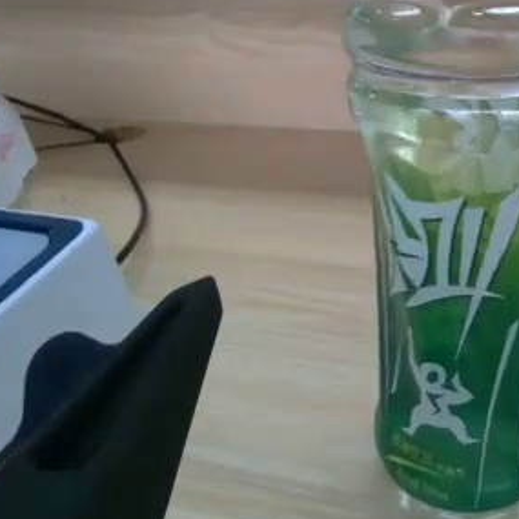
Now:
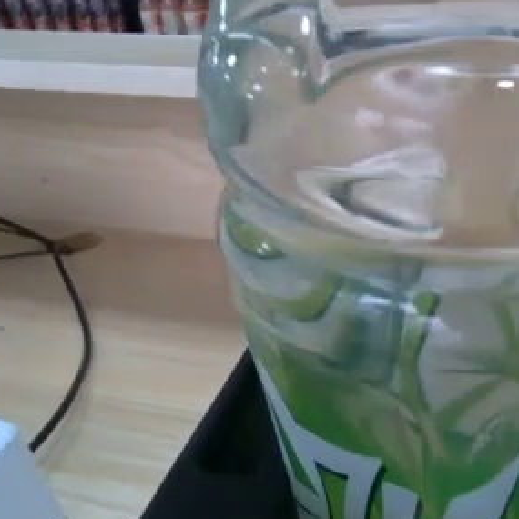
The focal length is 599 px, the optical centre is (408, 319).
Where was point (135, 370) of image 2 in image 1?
[191, 225]
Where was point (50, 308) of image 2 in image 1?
[106, 184]
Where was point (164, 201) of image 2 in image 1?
[206, 89]
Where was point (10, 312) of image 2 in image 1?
[69, 186]
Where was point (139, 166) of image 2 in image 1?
[180, 54]
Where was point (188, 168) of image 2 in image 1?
[228, 52]
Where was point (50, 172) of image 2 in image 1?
[95, 66]
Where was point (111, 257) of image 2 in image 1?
[159, 143]
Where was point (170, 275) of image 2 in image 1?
[215, 154]
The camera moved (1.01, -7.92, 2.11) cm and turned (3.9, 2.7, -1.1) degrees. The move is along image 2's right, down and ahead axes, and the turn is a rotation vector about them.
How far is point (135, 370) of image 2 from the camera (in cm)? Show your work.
Match in image 1: (191, 225)
Lens distortion: small
Corrected for the turn = (191, 225) rotated by (-3.9, -2.7, 1.1) degrees = (162, 261)
Disparity in y = 261 - 370 = -109 px
Pixels from centre = 261 - 319 = -58 px
Depth = (focal length * move down - pixels from centre * move ahead) / disparity = (599 * (-7.92) - (-58) * 2.11) / (-109) = (-4744.08 - (-122.38)) / (-109) = -4621.7 / (-109) = 42.4 cm
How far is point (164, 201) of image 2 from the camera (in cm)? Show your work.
Match in image 1: (206, 89)
Lens distortion: small
Corrected for the turn = (206, 89) rotated by (-3.9, -2.7, 1.1) degrees = (183, 127)
Disparity in y = 127 - 201 = -74 px
Pixels from centre = 127 - 319 = -192 px
Depth = (focal length * move down - pixels from centre * move ahead) / disparity = (599 * (-7.92) - (-192) * 2.11) / (-74) = (-4744.08 - (-405.12)) / (-74) = -4338.96 / (-74) = 58.6 cm
